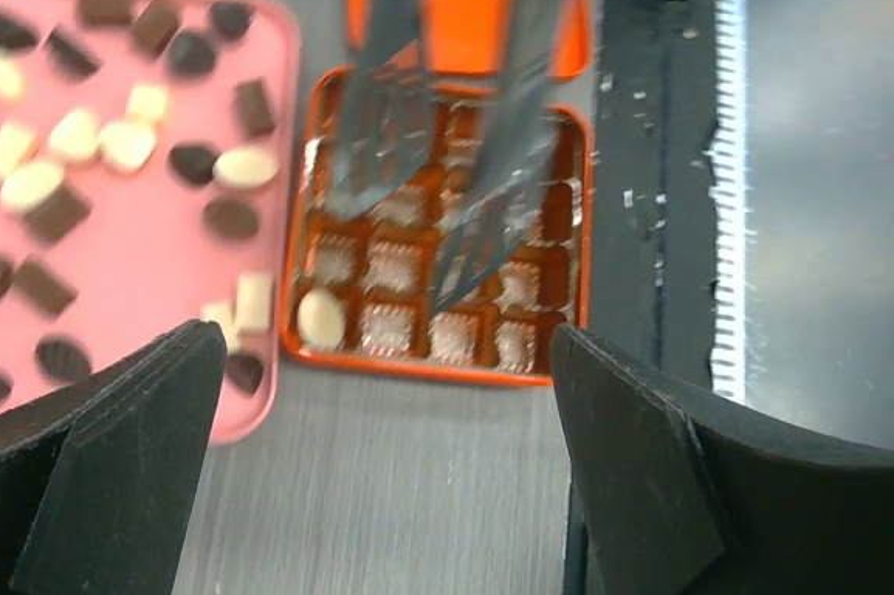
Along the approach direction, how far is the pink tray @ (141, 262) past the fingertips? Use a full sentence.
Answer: Along the gripper's pointing direction, the pink tray @ (141, 262) lies ahead of the fingertips by 17.1 cm.
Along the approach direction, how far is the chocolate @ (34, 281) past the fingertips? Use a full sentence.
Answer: Along the gripper's pointing direction, the chocolate @ (34, 281) lies ahead of the fingertips by 14.8 cm.
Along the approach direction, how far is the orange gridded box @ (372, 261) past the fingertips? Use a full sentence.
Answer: Along the gripper's pointing direction, the orange gridded box @ (372, 261) lies ahead of the fingertips by 18.3 cm.
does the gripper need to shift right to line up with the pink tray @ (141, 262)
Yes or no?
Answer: no
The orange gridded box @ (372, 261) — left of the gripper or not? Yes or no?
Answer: yes
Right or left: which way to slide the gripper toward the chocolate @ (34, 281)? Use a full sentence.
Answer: Compared with the jaws, the chocolate @ (34, 281) is off to the left.
